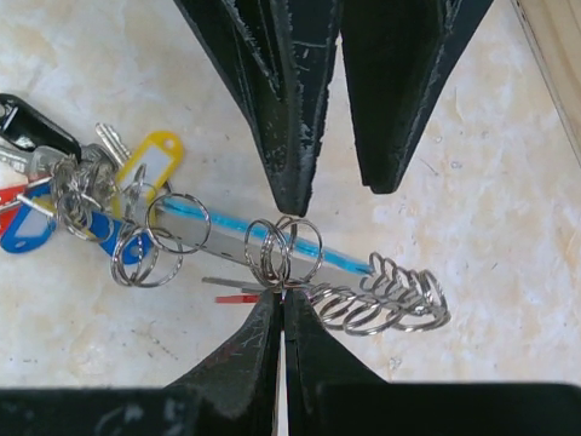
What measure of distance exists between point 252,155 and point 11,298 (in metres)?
0.150

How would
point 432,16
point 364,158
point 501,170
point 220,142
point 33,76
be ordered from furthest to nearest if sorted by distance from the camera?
point 501,170, point 220,142, point 33,76, point 364,158, point 432,16

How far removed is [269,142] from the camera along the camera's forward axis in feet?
0.428

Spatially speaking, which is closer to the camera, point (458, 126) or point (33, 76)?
point (33, 76)

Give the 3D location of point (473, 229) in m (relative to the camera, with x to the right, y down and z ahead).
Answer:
(0.143, 0.009, 0.367)

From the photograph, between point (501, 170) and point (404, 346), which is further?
point (501, 170)

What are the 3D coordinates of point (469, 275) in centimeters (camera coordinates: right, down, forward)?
(14.0, 4.5, 36.7)

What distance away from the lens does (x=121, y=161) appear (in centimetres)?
25.5

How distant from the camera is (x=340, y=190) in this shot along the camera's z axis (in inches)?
12.39

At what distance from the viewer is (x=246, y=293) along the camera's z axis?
28.7 centimetres

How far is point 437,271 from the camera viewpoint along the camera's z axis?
354mm

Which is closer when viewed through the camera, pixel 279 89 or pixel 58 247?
pixel 279 89

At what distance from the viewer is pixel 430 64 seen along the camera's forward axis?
0.375ft

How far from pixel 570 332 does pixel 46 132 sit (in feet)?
1.466

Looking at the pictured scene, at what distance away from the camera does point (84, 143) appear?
0.817 ft

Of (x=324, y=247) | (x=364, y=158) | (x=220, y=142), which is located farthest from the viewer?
(x=324, y=247)

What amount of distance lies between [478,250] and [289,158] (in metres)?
0.293

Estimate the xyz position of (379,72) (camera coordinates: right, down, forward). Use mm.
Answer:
(25, -40, 132)

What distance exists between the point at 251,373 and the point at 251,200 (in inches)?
8.34

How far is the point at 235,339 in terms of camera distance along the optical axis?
0.329 ft

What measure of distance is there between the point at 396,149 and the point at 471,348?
0.958ft

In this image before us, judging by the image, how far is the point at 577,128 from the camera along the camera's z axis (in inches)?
15.58

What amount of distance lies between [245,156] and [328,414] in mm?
258
